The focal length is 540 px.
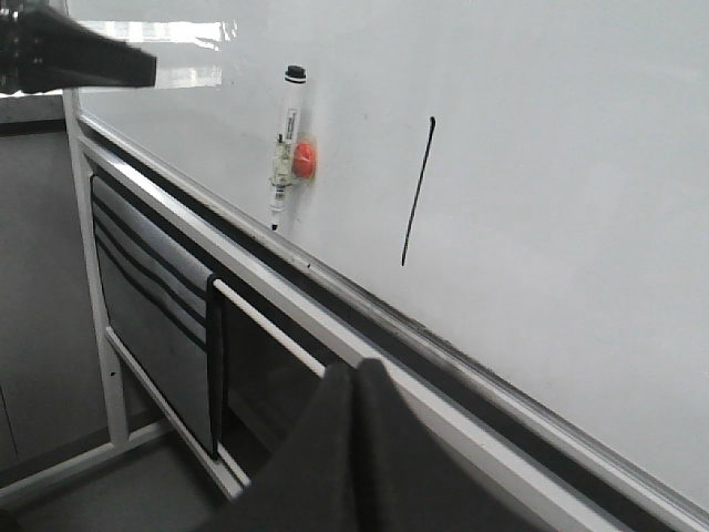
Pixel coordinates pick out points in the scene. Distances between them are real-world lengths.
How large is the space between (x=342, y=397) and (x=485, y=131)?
242 millimetres

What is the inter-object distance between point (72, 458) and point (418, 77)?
4.036 feet

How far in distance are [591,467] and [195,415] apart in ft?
2.010

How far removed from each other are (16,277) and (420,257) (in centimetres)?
86.8

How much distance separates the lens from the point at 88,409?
1.180 m

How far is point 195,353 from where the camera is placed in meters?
0.717

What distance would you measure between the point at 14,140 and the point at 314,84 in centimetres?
67.1

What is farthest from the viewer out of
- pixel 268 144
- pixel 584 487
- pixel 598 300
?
pixel 268 144

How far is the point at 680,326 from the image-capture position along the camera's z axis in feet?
0.820

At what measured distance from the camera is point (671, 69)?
230 millimetres

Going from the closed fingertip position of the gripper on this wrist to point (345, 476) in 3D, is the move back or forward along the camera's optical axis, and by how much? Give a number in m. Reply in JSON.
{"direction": "back", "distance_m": 0.045}

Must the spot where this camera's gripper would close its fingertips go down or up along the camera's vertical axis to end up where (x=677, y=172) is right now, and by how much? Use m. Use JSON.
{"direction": "up", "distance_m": 0.067}

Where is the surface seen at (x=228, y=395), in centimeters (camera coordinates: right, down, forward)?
(-17.0, 18.4, 71.2)

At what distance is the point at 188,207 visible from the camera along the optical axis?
653 millimetres

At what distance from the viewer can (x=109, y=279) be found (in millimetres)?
945

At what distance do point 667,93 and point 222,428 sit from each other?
2.207 feet

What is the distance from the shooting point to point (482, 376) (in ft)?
1.133

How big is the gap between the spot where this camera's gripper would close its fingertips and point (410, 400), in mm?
299

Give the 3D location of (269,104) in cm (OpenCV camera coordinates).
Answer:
(-7.7, -12.9, 47.0)

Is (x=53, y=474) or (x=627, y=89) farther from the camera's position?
(x=53, y=474)

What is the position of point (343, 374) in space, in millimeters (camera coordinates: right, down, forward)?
(-3, 23, 103)

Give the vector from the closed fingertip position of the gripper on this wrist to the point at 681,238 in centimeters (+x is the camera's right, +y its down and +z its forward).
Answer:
(14.2, -3.9, 12.4)

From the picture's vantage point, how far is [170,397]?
0.850 metres

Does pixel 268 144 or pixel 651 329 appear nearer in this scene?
pixel 651 329

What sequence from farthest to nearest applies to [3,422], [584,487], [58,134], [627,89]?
[3,422] > [58,134] > [584,487] > [627,89]

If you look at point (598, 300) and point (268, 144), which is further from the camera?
point (268, 144)

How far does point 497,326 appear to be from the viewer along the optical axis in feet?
1.076
